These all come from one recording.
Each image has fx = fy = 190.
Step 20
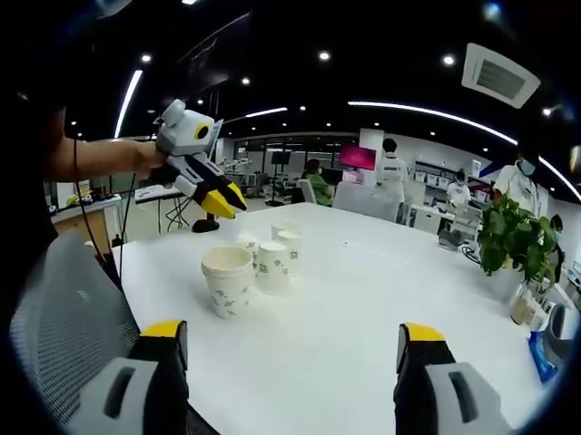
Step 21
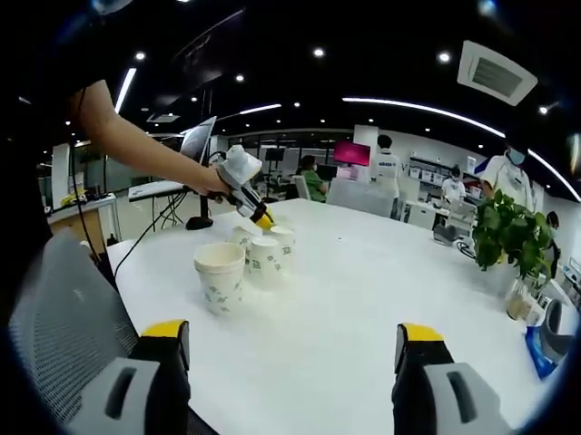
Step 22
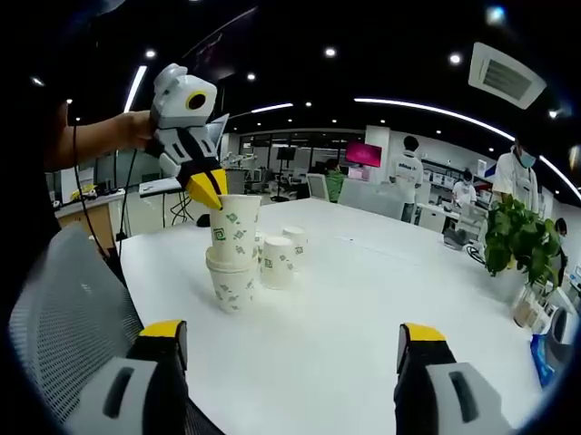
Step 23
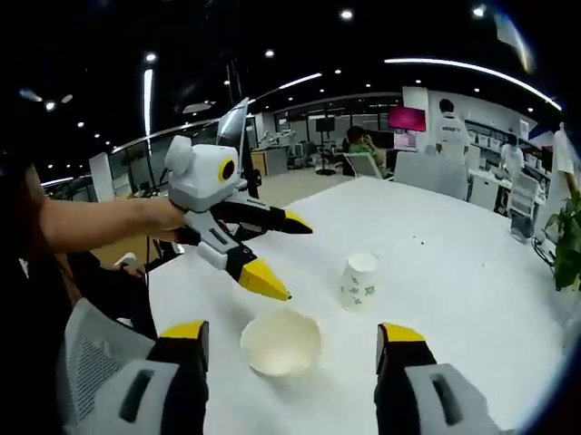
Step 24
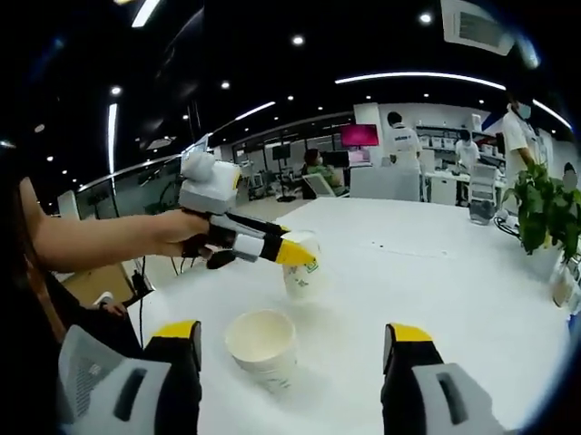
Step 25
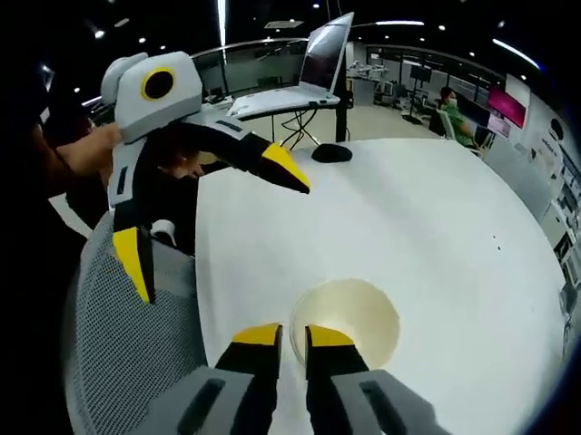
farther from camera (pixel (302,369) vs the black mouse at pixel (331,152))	The black mouse at pixel (331,152).
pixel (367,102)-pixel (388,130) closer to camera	Pixel (388,130).
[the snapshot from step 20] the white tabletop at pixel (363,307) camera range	319mm.
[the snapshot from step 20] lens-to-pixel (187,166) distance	242mm.
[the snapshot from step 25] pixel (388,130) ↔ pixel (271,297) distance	3285mm.
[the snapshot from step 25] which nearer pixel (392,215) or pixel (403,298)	Pixel (403,298).
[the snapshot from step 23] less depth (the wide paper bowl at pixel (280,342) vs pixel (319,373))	The wide paper bowl at pixel (280,342).
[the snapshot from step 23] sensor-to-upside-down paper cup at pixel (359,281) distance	266mm.
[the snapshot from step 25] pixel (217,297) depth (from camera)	245mm.
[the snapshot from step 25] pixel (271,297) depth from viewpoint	244mm.
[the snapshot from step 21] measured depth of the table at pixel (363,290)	365mm.
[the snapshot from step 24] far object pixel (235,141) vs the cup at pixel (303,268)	Pixel (235,141).
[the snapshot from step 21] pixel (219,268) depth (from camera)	227mm.
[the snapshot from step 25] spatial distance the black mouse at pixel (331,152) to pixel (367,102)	4594mm.
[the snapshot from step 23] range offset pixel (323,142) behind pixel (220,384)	4222mm.
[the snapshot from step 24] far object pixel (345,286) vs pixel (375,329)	Pixel (345,286).
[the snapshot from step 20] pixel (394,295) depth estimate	359mm.
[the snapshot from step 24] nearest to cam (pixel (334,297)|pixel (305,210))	Pixel (334,297).
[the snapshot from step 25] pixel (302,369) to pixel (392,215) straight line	299mm.
